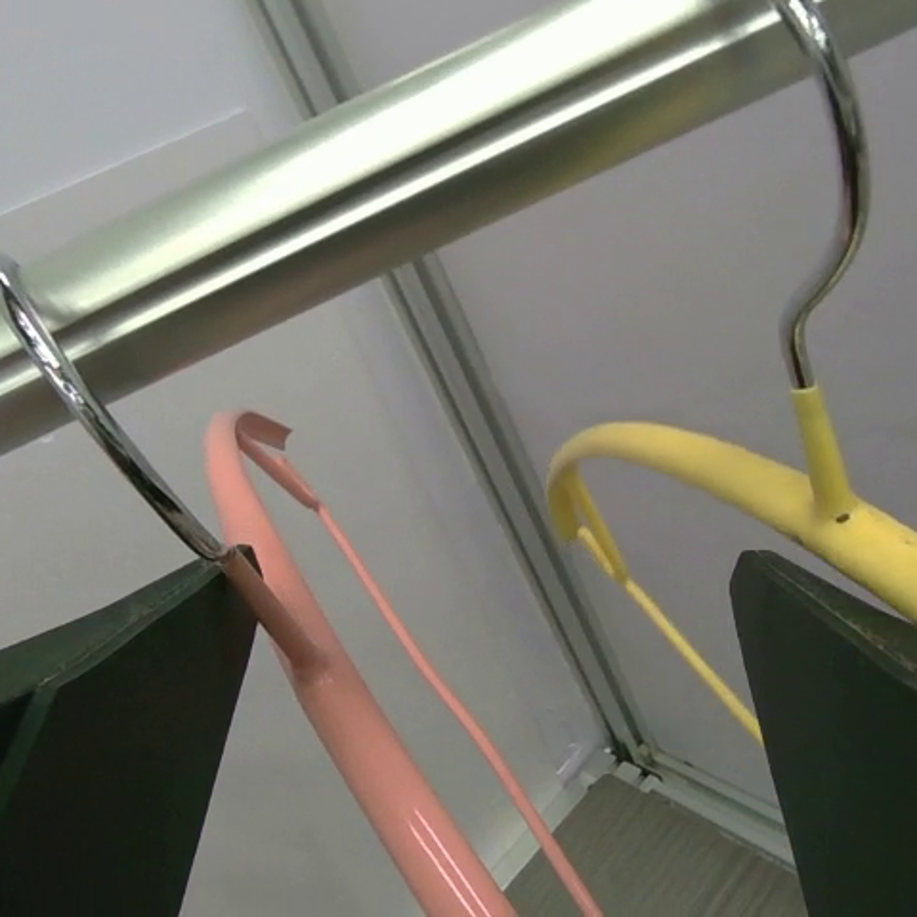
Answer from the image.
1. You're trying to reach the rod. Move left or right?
right
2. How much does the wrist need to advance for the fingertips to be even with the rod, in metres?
0.007
